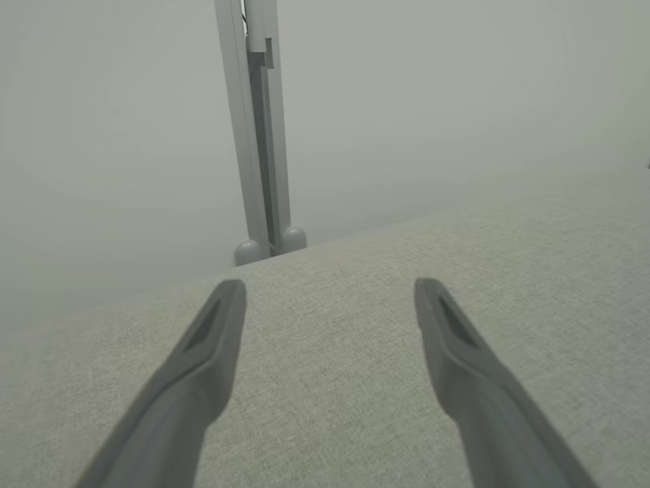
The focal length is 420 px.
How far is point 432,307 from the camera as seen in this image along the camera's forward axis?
0.091 m

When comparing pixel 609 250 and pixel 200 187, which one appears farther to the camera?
pixel 200 187

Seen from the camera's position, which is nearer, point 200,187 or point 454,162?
point 200,187

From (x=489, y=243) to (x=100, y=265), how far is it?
472mm

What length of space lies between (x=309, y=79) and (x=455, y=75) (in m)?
0.247

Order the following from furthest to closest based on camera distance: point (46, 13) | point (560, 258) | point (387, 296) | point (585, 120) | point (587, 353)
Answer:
point (585, 120), point (46, 13), point (560, 258), point (387, 296), point (587, 353)

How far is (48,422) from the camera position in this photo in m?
0.199

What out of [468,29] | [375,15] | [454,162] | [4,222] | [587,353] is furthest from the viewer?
[454,162]

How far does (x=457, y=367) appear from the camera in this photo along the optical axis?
76mm

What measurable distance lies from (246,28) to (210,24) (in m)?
0.049

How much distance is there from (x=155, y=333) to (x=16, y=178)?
341mm

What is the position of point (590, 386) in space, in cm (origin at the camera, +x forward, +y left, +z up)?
(19.8, -13.0, -7.0)

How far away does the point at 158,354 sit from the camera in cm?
24.0

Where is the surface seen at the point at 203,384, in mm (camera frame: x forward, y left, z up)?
(75, 22, -25)

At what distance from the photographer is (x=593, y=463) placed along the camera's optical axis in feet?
0.534

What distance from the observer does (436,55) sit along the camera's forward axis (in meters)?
0.636

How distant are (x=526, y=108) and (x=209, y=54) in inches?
22.09

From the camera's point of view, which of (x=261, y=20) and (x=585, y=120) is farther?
(x=585, y=120)

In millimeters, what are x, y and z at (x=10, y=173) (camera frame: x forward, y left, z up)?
(465, 342, 77)

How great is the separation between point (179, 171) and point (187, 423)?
518 millimetres

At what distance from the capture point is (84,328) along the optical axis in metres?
0.271

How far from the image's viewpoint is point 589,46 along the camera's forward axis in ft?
2.486

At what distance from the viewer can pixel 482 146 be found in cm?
75.1
